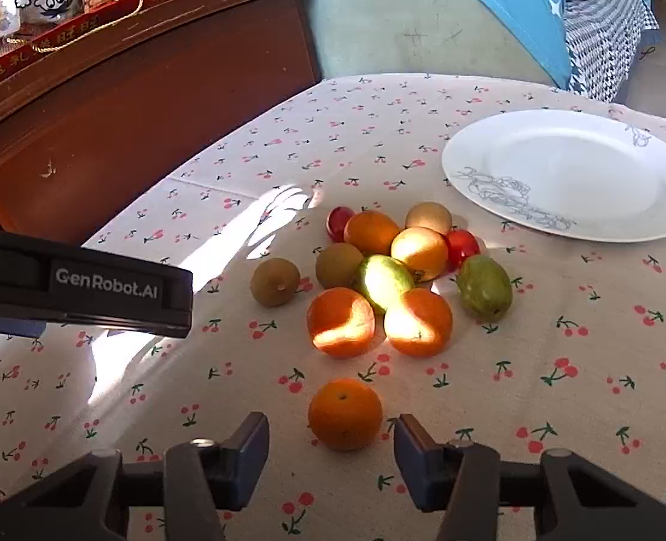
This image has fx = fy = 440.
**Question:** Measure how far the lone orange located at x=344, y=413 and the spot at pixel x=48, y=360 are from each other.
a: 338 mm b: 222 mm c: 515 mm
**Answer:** b

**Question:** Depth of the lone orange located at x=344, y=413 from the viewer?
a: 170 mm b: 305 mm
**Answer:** a

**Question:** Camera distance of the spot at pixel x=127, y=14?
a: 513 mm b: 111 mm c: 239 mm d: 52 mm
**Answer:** a

